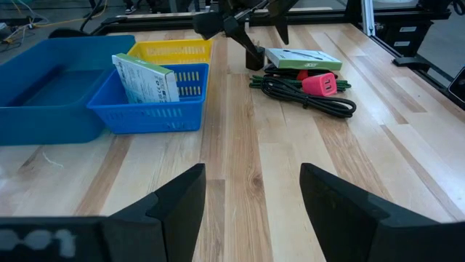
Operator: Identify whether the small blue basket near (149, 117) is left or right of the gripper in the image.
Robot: left
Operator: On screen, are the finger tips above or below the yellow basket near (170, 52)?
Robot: below
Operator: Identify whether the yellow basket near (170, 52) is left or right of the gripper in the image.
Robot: left
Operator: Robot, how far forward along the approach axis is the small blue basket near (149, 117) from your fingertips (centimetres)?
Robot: 20.6
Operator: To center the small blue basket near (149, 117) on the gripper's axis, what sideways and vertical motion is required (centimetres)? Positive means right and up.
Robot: -12.5, -3.2
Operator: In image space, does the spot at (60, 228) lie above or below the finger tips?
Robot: below
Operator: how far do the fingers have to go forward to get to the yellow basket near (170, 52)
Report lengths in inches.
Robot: 16.0
